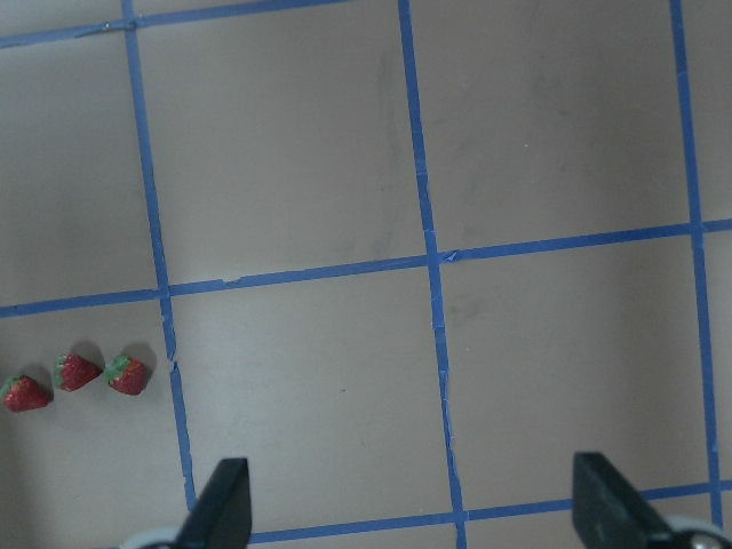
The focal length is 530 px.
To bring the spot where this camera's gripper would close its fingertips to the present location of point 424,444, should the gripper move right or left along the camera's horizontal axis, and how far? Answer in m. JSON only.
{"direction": "right", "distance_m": 0.040}

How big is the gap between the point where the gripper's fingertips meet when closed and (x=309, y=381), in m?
0.329

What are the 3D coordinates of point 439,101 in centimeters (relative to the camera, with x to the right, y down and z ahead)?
(6.4, -15.5, 46.9)

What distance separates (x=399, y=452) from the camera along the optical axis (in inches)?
18.99

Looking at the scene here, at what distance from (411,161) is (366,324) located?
0.493ft

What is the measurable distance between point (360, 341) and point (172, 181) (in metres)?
0.222

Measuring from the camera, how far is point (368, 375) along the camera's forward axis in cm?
48.0

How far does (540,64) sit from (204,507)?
0.462m

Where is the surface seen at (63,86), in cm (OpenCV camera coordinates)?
(-27.2, -17.0, 47.3)

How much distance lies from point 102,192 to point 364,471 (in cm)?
34.6

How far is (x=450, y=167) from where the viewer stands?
0.471 metres

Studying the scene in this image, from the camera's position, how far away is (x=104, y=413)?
1.588 feet

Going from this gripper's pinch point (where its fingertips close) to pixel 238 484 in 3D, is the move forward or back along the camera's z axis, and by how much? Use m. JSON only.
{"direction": "back", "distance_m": 0.028}

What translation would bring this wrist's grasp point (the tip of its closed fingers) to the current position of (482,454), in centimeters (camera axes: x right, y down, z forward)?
(9.2, 10.4, 32.1)

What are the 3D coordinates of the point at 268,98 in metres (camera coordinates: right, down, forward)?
(-0.088, -0.158, 0.471)

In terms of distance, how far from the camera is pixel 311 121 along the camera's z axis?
47.1 cm

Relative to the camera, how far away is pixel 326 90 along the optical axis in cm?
47.0

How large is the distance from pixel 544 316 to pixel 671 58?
0.252m

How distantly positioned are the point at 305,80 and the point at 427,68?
10.8 centimetres

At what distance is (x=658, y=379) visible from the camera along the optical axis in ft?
1.566

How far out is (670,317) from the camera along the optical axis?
0.475m

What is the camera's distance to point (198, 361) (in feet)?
1.579
